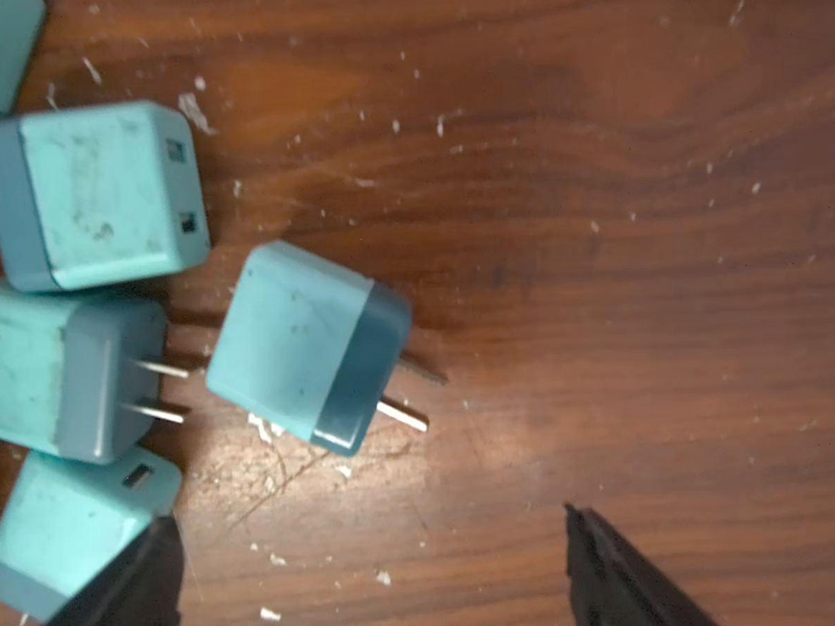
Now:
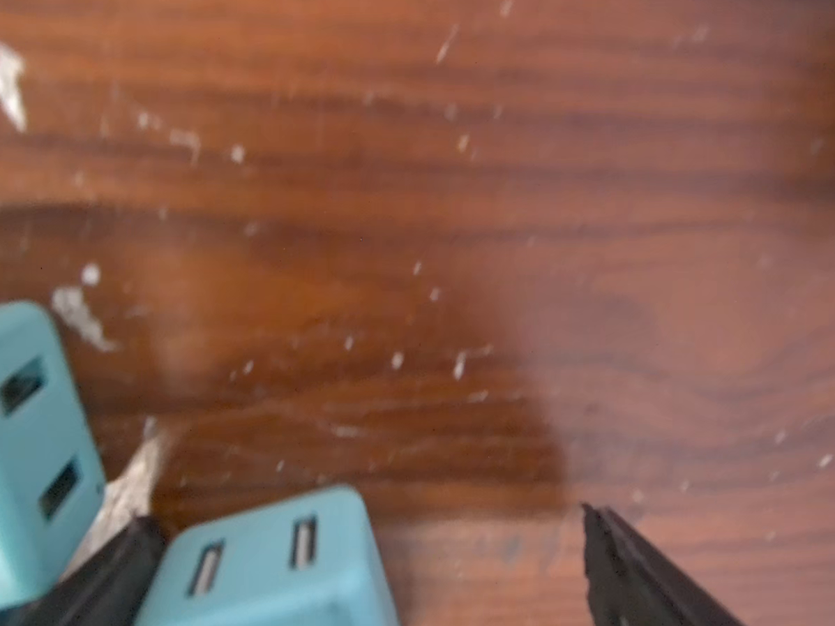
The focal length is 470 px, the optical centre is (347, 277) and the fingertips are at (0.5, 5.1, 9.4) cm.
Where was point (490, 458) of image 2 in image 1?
[471, 199]
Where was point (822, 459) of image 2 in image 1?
[753, 186]
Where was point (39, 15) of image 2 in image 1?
out of view
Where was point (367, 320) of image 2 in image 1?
[373, 97]
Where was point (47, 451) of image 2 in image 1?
[183, 197]
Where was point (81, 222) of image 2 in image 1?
[194, 49]
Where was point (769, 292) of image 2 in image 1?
[673, 45]
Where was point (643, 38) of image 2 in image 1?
out of view
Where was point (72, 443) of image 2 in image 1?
[194, 199]
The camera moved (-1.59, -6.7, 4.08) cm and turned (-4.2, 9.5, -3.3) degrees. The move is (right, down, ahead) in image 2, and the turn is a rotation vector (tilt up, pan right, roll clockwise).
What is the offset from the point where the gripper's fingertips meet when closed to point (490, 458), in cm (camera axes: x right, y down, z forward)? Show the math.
In image 1: (471, 199)
Lens distortion: small
Corrected for the turn = (471, 199) rotated by (4.2, -9.5, 3.3) degrees = (397, 171)
Shift in y = 171 − 458 = -287 px
Pixels from centre = 171 − 277 = -106 px
Depth = (focal length × move down − pixels from centre × move ahead) ÷ shift = (470 × (-6.7) − (-106) × 4.08) ÷ (-287) = (-3149 − (-432.48)) ÷ (-287) = -2716.52 ÷ (-287) = 9.5 cm
Right of the camera ≈ 2.9 cm
Down from the camera ≈ 3.4 cm
Offset = (right, down, depth) − fingertips = (2.9, 3.4, 9.5) − (0.5, 5.1, 9.4) = (2.4, -1.7, 0.1) cm
If I closed now, would that point be between the fingertips? maybe
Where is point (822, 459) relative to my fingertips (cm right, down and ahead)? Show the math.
In image 1: (753, 186)
Lens distortion: small
Corrected for the turn = (753, 186) rotated by (4.2, -9.5, 3.3) degrees = (642, 182)
Shift in y = 182 − 459 = -277 px
Pixels from centre = 182 − 277 = -95 px
Depth = (focal length × move down − pixels from centre × move ahead) ÷ shift = (470 × (-6.7) − (-95) × 4.08) ÷ (-277) = (-3149 − (-387.6)) ÷ (-277) = -2761.4 ÷ (-277) = 10.0 cm
Right of the camera ≈ 10.1 cm
Down from the camera ≈ 3.6 cm
Offset = (right, down, depth) − fingertips = (10.1, 3.6, 10.0) − (0.5, 5.1, 9.4) = (9.6, -1.5, 0.6) cm
If I closed now, would that point be between the fingertips? no
